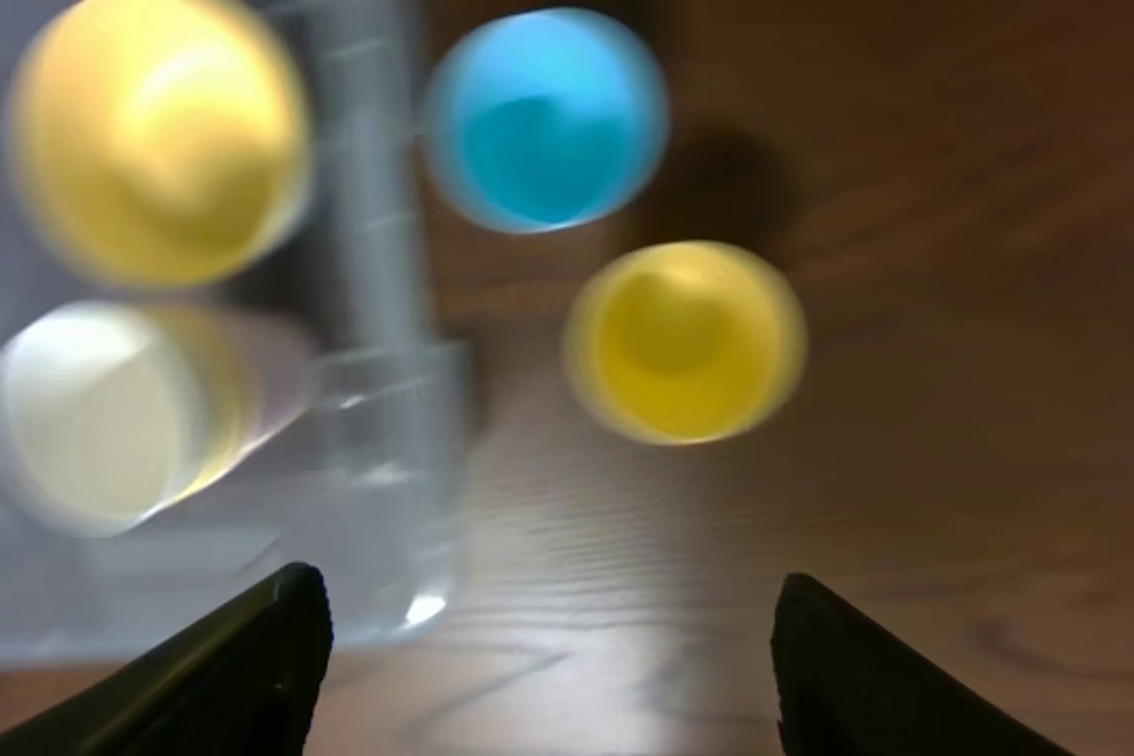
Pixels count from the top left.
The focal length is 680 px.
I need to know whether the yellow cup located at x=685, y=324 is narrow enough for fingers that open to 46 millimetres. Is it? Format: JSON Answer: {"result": false}
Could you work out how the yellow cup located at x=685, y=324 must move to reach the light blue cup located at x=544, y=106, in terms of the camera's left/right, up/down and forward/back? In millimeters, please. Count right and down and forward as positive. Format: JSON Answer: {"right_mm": -54, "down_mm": -81, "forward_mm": -8}
